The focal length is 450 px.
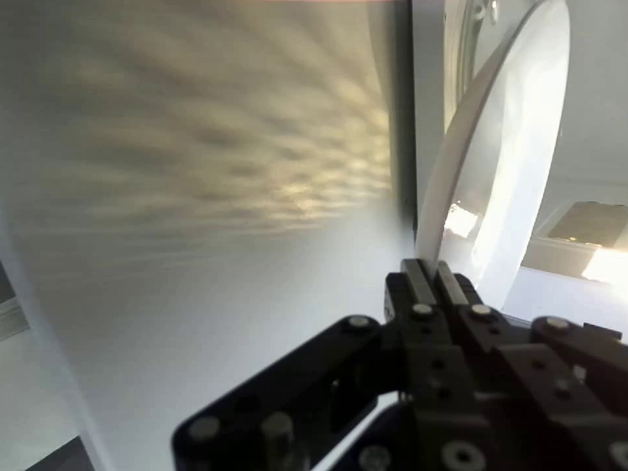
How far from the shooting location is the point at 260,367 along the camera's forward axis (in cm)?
31.4

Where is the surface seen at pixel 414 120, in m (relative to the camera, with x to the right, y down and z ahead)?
(0.091, -0.103, 0.398)

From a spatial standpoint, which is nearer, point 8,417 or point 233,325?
point 233,325

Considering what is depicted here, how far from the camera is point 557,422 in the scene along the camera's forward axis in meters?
0.076

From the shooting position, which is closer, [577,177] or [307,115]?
[307,115]

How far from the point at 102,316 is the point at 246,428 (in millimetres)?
170

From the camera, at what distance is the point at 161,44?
8.78 inches

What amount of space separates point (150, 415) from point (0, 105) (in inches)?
6.78

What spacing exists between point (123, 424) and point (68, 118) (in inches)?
6.25

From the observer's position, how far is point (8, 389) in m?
0.343

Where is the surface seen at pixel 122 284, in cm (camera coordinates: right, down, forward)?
(-9.6, 2.5, 23.1)

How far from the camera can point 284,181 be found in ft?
0.975

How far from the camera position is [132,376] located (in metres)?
0.245

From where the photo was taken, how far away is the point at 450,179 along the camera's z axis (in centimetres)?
16.1

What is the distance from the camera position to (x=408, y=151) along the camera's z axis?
400mm

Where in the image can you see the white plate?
[510,150]

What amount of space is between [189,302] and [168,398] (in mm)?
57

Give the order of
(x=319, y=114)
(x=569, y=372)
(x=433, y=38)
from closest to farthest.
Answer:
(x=569, y=372)
(x=319, y=114)
(x=433, y=38)
